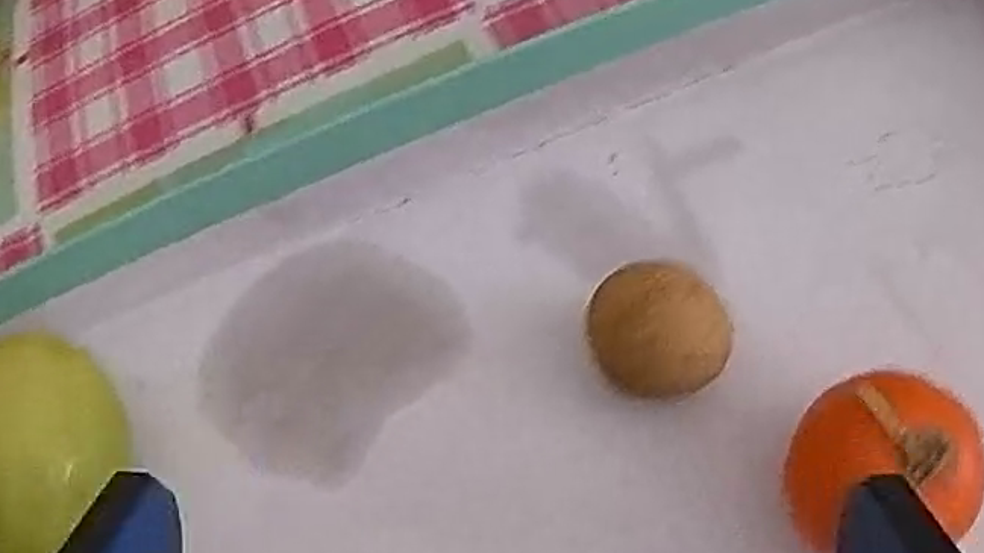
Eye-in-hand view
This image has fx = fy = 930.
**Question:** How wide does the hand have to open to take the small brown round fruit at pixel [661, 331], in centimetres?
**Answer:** 2.6 centimetres

